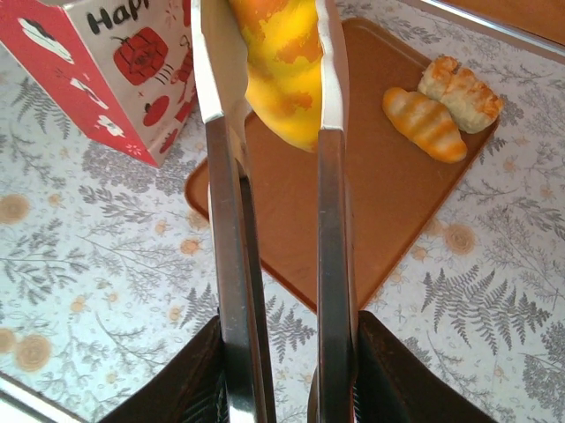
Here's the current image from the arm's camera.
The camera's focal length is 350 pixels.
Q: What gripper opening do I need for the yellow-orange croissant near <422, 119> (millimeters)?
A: ~59 millimeters
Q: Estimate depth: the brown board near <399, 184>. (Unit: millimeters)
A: ~448 millimeters
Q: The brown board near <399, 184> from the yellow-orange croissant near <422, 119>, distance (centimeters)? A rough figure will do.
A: ~9 centimeters
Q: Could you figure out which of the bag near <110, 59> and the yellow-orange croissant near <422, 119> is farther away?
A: the yellow-orange croissant
